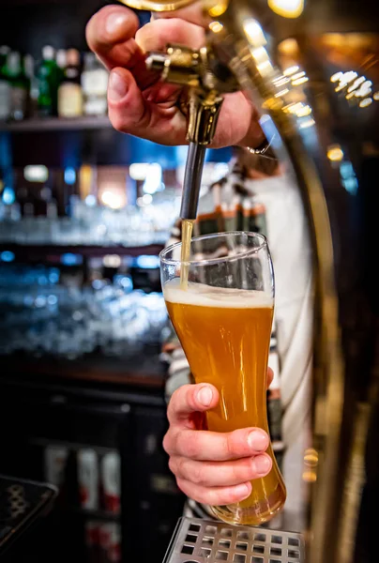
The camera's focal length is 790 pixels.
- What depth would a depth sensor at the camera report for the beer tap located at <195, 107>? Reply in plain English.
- In this image, the depth of the beer tap located at <195, 107> is roughly 63.1cm.
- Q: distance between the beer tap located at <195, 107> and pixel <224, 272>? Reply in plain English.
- The actual distance between the beer tap located at <195, 107> and pixel <224, 272> is close to 22.2cm.
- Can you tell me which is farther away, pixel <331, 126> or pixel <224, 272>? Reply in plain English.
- Of the pair pixel <331, 126> and pixel <224, 272>, the one farther out is pixel <224, 272>.
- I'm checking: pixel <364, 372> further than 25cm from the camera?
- yep
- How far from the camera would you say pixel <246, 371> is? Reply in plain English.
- Relative to the camera, pixel <246, 371> sits at a depth of 84.2cm.
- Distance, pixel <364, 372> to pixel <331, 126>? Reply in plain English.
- Pixel <331, 126> lies at a distance from pixel <364, 372> of about 17.9cm.
